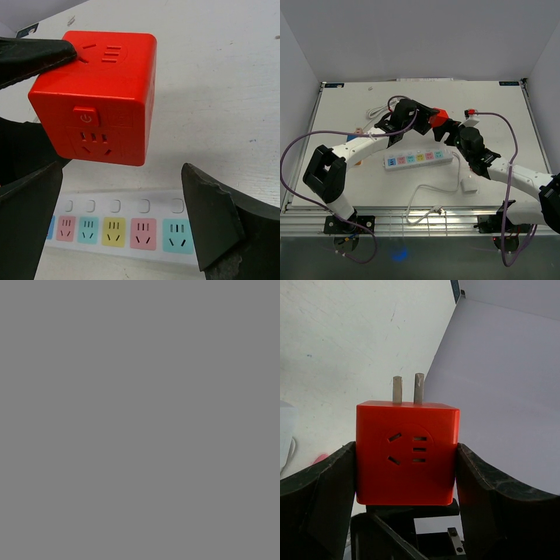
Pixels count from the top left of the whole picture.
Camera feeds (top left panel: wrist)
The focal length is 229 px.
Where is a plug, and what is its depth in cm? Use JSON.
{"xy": [98, 97], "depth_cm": 10.6}
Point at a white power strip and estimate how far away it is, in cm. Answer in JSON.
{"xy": [119, 225], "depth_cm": 28.5}
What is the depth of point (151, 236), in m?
0.259
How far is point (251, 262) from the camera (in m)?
0.067
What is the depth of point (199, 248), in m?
0.113
